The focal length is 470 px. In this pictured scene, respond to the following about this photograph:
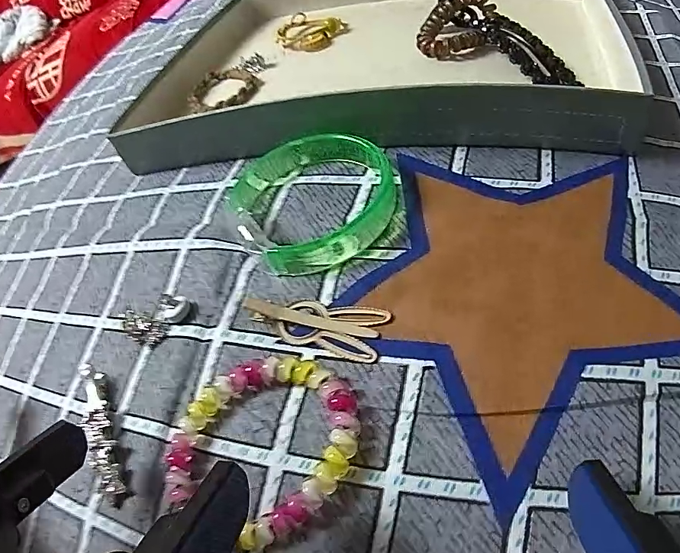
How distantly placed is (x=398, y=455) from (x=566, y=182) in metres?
0.132

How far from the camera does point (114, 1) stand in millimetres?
1215

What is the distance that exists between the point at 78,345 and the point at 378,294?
0.152m

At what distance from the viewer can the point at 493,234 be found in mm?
174

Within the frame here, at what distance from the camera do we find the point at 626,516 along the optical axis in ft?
0.236

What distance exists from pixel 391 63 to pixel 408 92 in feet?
0.303

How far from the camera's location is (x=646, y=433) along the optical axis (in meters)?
0.115

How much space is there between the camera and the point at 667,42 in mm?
231

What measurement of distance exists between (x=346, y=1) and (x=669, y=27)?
0.832ft

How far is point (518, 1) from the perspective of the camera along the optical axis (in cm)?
29.7

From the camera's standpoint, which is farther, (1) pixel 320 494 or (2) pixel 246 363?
(2) pixel 246 363

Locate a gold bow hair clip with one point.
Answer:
(320, 329)

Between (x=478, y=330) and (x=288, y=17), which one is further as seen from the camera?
(x=288, y=17)

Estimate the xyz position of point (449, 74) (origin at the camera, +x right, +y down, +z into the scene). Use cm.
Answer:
(5.8, -11.6, 24.5)

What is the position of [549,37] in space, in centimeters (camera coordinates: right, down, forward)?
(12.7, -16.1, 25.6)

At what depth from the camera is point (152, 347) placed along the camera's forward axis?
19.0 centimetres

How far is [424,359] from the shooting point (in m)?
0.152
